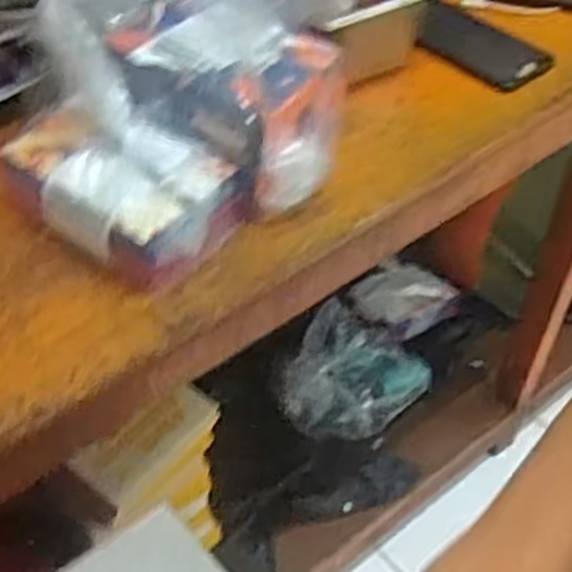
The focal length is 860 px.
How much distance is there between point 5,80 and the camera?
2.708 feet

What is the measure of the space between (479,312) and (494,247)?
128 millimetres

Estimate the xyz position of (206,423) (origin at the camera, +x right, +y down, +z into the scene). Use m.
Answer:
(-0.100, 0.173, 1.073)

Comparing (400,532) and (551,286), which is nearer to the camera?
(400,532)

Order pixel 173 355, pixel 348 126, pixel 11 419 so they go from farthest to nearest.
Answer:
pixel 348 126, pixel 173 355, pixel 11 419

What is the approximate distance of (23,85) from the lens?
809 mm

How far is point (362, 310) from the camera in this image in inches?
57.07

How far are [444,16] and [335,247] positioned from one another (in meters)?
0.365

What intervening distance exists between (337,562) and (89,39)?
956 millimetres

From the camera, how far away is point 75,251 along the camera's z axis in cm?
71.7

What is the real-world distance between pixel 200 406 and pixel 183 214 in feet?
1.441

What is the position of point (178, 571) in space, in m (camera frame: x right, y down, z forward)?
(-0.064, 0.172, 0.510)

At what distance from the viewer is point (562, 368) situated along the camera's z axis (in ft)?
5.082

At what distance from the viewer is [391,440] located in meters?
1.420

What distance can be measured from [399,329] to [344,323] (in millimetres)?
130

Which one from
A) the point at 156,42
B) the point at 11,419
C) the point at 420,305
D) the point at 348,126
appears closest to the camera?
the point at 11,419

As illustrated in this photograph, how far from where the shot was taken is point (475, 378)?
5.152 feet

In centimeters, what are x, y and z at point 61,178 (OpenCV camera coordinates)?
(-18.4, -8.8, 69.3)

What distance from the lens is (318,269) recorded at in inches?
29.58

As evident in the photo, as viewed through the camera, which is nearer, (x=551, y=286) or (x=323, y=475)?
(x=323, y=475)

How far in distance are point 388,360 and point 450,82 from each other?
0.623 metres

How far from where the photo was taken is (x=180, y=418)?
1.037 m

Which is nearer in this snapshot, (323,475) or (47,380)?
(47,380)
